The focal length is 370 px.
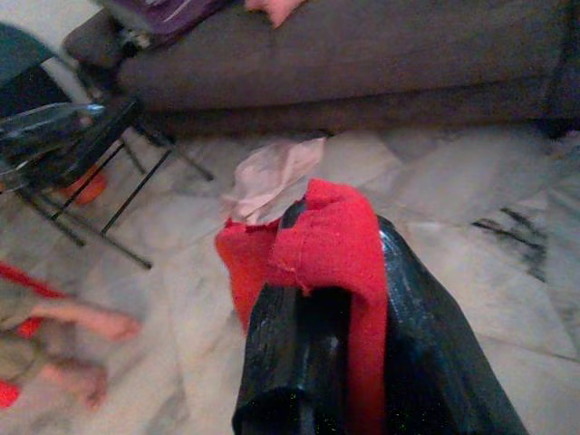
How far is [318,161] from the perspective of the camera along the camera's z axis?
119.3cm

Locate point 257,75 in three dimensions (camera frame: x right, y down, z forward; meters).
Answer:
(-0.095, -0.401, 1.075)

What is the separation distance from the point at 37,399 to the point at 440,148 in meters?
1.338

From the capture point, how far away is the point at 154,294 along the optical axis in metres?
1.091

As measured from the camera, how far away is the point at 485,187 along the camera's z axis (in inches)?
36.40

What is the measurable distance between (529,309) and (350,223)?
0.840 metres

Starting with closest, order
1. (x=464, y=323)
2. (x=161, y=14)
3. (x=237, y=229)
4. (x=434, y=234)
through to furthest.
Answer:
(x=464, y=323) < (x=237, y=229) < (x=434, y=234) < (x=161, y=14)

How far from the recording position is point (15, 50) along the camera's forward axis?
1.083 m

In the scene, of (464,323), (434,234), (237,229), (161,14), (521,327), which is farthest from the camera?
(161,14)

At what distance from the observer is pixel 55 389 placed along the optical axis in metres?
1.012

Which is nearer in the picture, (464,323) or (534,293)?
(464,323)

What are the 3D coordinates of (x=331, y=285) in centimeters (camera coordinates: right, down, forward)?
(0.7, 1.2, 6.0)

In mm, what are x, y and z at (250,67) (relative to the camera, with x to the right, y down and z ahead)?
(-116, -424, 1072)

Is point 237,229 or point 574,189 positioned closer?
point 237,229

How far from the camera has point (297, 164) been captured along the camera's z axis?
45.72 inches

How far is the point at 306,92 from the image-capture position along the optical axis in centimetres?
105.8

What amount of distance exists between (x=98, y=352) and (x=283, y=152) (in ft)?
2.642

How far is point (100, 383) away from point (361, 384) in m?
1.122

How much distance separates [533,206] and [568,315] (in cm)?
26.8

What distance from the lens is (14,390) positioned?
1.036 m

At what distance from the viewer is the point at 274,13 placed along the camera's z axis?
1.025 meters

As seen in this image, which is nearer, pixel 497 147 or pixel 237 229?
pixel 237 229

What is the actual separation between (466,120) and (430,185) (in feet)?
0.638
